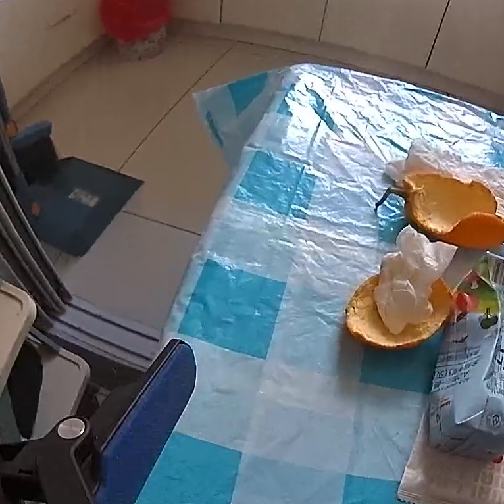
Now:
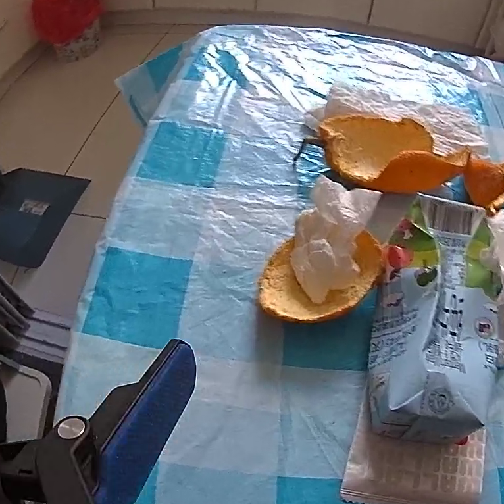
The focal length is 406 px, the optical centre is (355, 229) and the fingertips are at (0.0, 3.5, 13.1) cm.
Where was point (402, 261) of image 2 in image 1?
[468, 306]
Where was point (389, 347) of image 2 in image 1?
[452, 375]
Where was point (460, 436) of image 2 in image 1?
[499, 454]
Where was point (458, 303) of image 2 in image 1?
out of view
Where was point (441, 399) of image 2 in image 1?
[495, 418]
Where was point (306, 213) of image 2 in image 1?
[391, 256]
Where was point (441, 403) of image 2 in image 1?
[495, 422]
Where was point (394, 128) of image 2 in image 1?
[464, 189]
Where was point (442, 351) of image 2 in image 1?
[497, 382]
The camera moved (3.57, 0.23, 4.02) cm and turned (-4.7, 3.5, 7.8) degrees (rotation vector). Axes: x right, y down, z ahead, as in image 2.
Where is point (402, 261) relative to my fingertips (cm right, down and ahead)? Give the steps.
In image 1: (468, 306)
Lens distortion: too large to triangulate
Depth ≈ 20.7 cm
Right of the camera = (x − centre x) × depth ÷ focal length = (402 − 355) × 20.7 ÷ 406 = 2.4 cm
Down from the camera = (y − centre y) × depth ÷ focal length = (261 − 229) × 20.7 ÷ 406 = 1.6 cm
From the fingertips = (right, down, depth) − fingertips = (2.4, 1.6, 20.7) − (0.0, 3.5, 13.1) = (2.4, -1.9, 7.6) cm
Is that point where the fingertips would close? no
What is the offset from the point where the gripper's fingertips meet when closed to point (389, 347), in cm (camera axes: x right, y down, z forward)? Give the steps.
In image 1: (452, 375)
Lens distortion: too large to triangulate
Depth ≈ 18.6 cm
Right of the camera = (x − centre x) × depth ÷ focal length = (389 − 355) × 18.6 ÷ 406 = 1.6 cm
Down from the camera = (y − centre y) × depth ÷ focal length = (347 − 229) × 18.6 ÷ 406 = 5.4 cm
From the fingertips = (right, down, depth) − fingertips = (1.6, 5.4, 18.6) − (0.0, 3.5, 13.1) = (1.6, 1.9, 5.5) cm
Is that point where the fingertips would close? no
